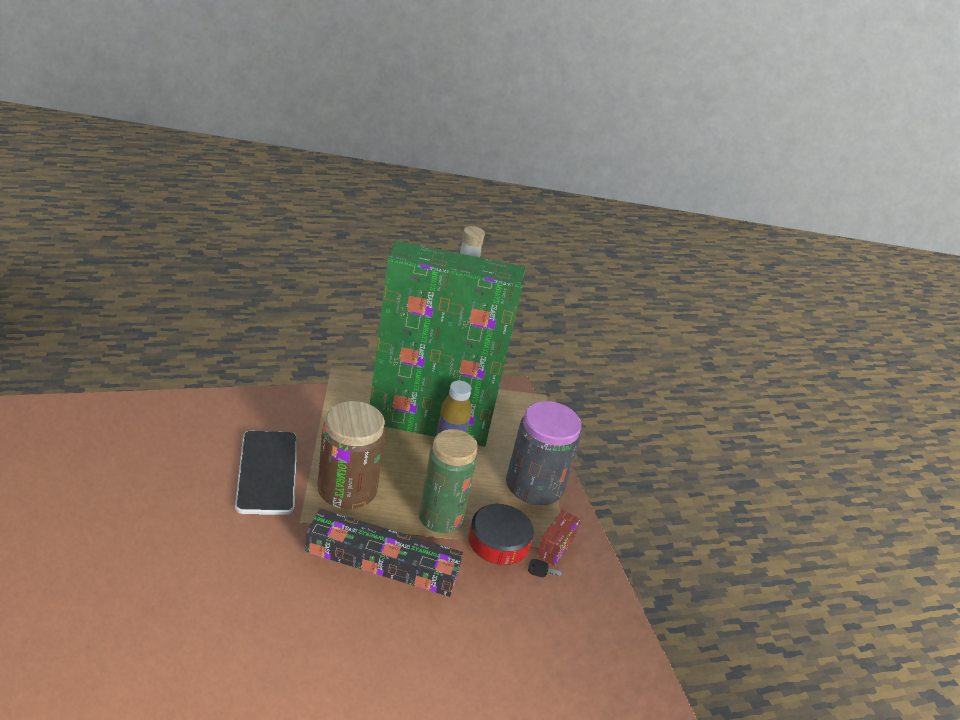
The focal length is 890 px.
From the lens, the jar near (x=351, y=454) is about one hundred fifteen centimetres away.
Of the point at (x=752, y=214) and the phone near (x=267, y=473), the more remote from the camera is the point at (x=752, y=214).
From where the picture was taken, the point at (x=350, y=413) is about one hundred eighteen centimetres away.
Along the camera's viewing axis, the can near (x=501, y=534) is one hundred eighteen centimetres out.
Taking the box near (x=383, y=552) as the reference, the point at (x=758, y=515) is farther away by one hundred fifteen centimetres.
